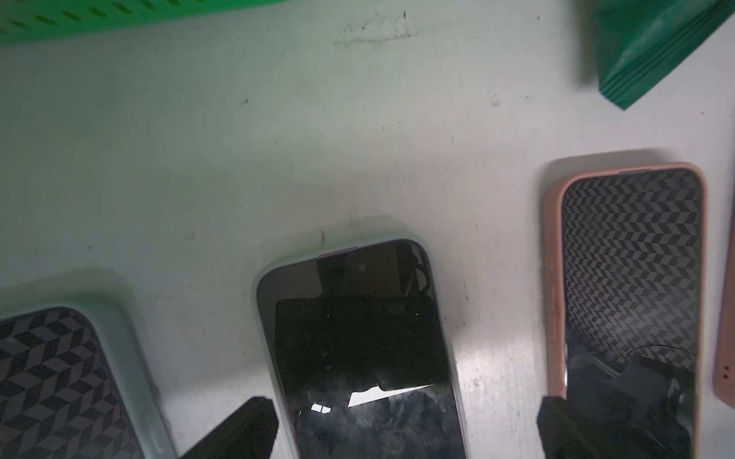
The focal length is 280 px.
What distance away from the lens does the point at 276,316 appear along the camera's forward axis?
0.380 ft

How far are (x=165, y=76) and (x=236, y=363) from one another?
0.370ft

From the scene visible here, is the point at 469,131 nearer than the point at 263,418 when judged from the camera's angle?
No

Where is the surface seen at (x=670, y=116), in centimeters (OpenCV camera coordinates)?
(14.2, -5.0, 12.5)

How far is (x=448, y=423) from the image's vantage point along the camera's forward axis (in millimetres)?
124

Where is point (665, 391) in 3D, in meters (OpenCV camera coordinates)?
(0.146, 0.074, 0.128)

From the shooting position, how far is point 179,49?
0.371 feet

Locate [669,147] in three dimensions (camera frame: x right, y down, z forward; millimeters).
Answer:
(142, -36, 126)

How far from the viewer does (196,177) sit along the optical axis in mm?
117

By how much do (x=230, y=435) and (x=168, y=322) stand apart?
0.222ft

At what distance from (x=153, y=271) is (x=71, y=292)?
0.032 meters

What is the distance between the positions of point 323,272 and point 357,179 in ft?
0.129

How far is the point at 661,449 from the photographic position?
0.426 feet

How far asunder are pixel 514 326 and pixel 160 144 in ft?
0.558

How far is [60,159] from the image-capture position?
11.4 centimetres

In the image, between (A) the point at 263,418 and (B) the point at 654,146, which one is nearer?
(A) the point at 263,418

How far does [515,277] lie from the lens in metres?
0.127

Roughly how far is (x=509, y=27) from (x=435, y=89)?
0.133ft

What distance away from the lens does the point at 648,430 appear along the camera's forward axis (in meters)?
0.130

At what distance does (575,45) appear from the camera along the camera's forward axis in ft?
0.396

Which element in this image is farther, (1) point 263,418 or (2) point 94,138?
(2) point 94,138
